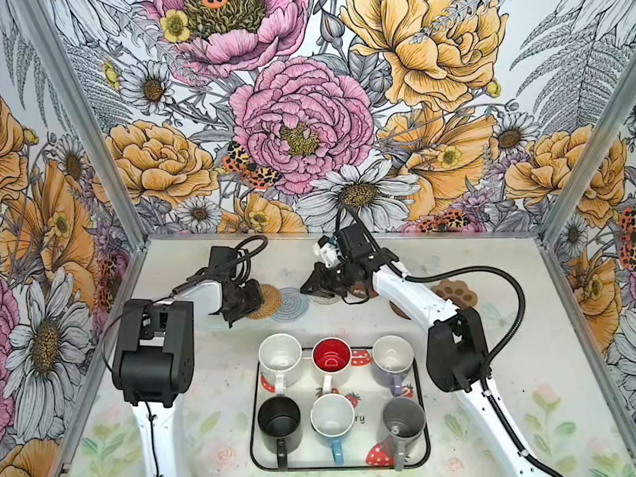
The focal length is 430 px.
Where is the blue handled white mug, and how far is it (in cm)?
(332, 416), 85.9 cm
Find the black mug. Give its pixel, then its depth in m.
(279, 421), 0.875 m
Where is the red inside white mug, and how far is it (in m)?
(331, 356), 0.965 m
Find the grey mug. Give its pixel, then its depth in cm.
(403, 421), 86.0 cm
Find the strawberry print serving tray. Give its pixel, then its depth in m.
(358, 423), 0.892 m
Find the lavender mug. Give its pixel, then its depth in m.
(392, 358), 0.966 m
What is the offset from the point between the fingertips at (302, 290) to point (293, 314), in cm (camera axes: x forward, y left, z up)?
1.2, 2.2, -5.9
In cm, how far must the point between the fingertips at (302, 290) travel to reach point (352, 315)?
13.9
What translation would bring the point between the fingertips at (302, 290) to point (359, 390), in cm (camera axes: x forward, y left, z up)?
-12.3, -13.1, -21.3
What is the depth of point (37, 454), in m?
0.837
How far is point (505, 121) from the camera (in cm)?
102.4
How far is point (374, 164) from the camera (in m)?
1.116
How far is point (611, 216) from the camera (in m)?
1.020
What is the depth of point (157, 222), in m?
1.262
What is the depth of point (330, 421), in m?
0.868
